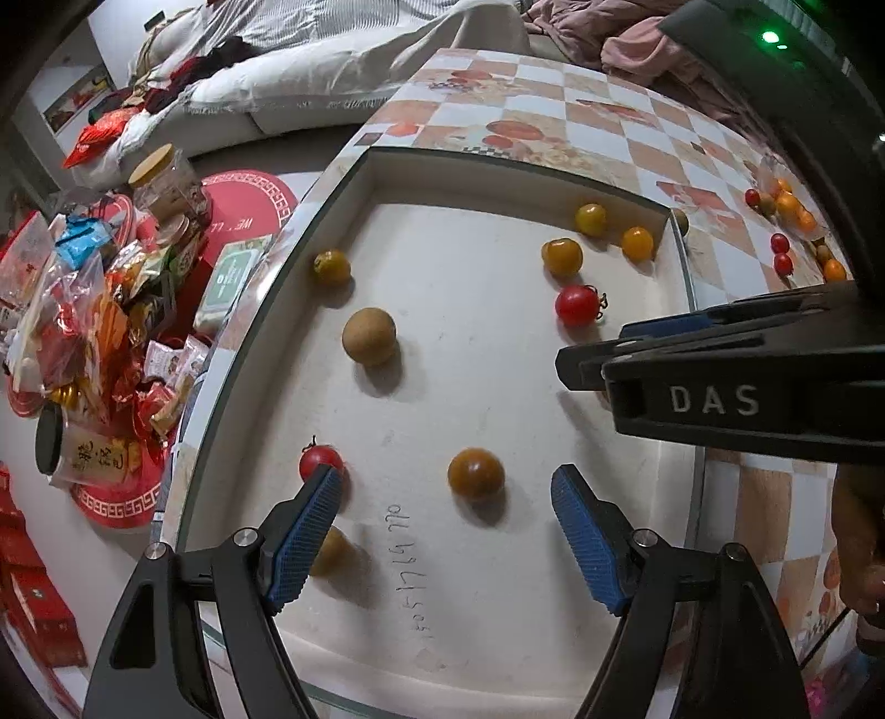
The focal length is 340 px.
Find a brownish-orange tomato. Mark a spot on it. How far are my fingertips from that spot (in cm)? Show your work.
Where the fingertips would meet: at (445, 466), depth ≈ 13.1 cm
Brownish-orange tomato: at (476, 474), depth ≈ 12.7 cm
Forward = object depth - fingertip depth = 12.7 - 13.1 = -0.4 cm
Right of the fingertips ≈ 1.2 cm
Down from the fingertips ≈ 0.2 cm
Straight-line distance = √(forward² + right² + down²) = √((-0.4)² + 1.2² + 0.2²) = 1.3 cm
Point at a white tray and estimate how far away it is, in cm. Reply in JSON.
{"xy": [498, 183], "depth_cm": 19.8}
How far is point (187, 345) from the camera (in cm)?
33.8
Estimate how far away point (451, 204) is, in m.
0.21
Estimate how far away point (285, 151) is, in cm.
111.3
